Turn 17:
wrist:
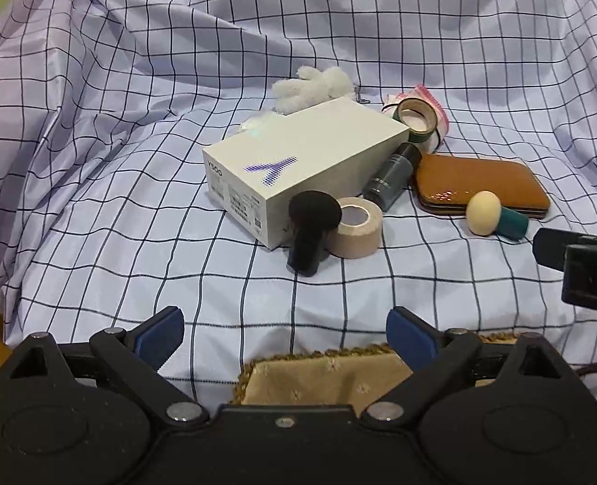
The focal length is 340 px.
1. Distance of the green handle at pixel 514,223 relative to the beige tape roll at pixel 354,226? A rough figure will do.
0.14m
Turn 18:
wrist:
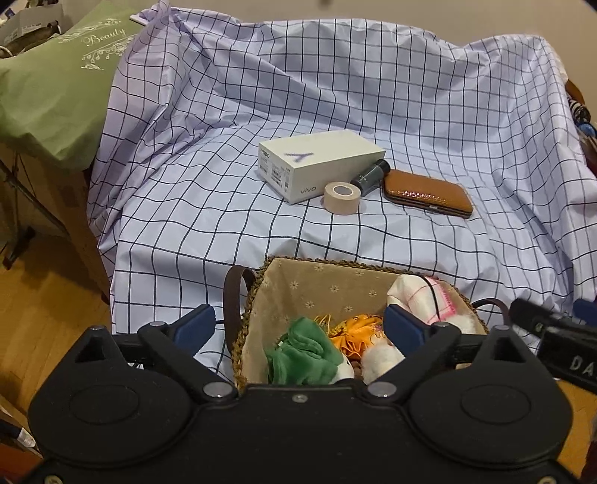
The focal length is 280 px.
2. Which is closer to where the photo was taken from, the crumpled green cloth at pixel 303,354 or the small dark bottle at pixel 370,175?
The crumpled green cloth
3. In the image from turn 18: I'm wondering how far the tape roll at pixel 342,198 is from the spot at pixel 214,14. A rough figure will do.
0.54m
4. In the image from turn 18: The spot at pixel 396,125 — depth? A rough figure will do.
0.57m
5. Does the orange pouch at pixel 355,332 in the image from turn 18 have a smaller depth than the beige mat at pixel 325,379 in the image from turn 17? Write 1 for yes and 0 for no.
0
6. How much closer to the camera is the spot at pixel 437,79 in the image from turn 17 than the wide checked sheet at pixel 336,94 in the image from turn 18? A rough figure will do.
0.09m
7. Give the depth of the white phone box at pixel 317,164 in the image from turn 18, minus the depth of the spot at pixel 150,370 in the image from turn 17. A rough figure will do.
0.28m
